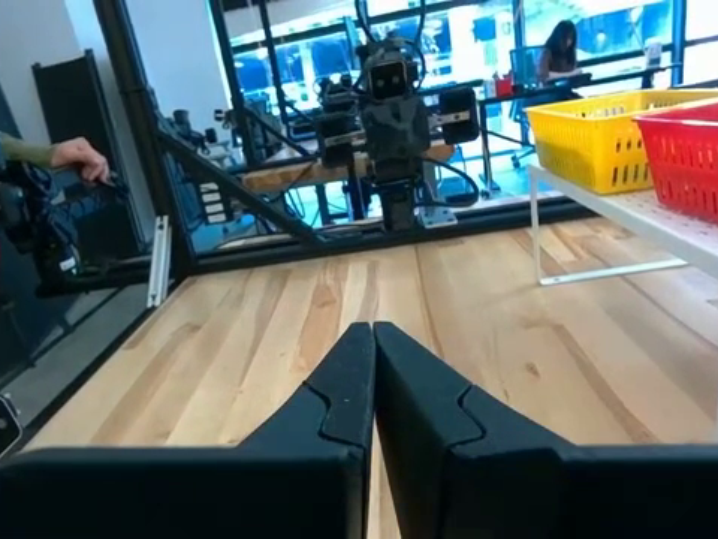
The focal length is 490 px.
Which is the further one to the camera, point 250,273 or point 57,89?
point 57,89

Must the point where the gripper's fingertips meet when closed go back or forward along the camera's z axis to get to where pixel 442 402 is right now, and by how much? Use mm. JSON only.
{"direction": "back", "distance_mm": 39}

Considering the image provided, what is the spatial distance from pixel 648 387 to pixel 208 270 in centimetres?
63.2

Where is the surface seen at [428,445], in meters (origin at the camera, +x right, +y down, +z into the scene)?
(0.009, 0.024, 0.068)

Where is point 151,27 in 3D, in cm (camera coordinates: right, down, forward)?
(-127.3, -148.3, 290.1)

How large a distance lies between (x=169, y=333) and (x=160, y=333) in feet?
0.046

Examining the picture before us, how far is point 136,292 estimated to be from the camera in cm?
77.2

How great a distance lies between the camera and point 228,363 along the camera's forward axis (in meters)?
0.500

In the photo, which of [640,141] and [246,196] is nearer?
[640,141]

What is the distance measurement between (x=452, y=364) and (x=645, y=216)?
19.6 centimetres

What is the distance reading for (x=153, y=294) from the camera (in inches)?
27.63

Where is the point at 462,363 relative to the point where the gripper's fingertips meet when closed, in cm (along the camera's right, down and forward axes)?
(8.6, 6.4, 32.5)

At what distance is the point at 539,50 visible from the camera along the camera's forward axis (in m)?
3.408

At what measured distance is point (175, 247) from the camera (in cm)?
77.4

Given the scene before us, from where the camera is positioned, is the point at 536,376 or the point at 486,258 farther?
the point at 486,258

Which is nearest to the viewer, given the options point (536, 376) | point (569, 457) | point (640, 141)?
point (569, 457)

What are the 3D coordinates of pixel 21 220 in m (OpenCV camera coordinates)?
(-0.534, -0.077, 0.738)

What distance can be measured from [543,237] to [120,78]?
0.641 meters

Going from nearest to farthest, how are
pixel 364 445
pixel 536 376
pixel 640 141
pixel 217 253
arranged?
pixel 364 445
pixel 640 141
pixel 536 376
pixel 217 253

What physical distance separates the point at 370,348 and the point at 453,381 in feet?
0.062

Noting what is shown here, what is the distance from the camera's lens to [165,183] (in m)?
0.730

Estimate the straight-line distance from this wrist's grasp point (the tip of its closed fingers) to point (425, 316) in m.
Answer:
0.425

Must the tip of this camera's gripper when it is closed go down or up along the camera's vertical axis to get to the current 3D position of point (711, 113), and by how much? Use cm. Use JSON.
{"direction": "up", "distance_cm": 11.5}

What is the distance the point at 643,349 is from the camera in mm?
410

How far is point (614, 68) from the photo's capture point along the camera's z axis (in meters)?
3.371

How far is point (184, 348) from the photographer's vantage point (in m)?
0.550

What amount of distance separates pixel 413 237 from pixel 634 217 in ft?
1.486
